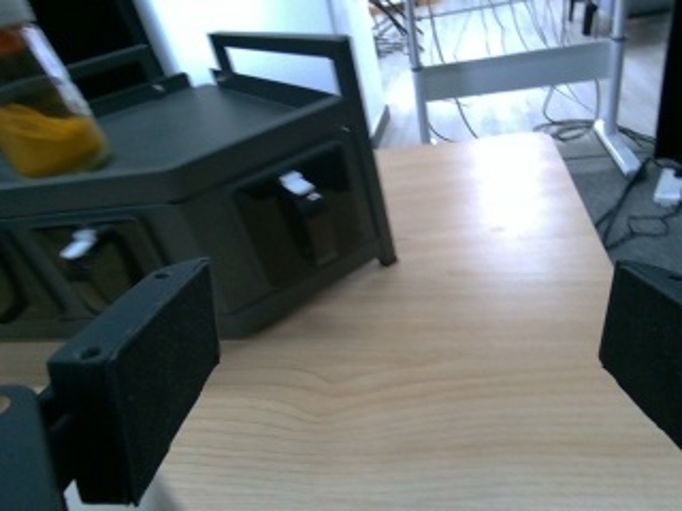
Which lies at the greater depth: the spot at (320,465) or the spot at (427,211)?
the spot at (427,211)
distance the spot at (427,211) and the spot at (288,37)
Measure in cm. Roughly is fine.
18 cm
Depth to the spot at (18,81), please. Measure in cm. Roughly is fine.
29 cm
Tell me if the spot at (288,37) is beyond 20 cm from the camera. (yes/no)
yes
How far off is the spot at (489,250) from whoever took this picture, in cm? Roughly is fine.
35 cm
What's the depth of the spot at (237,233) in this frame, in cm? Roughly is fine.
28 cm
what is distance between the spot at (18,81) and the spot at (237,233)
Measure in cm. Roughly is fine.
17 cm
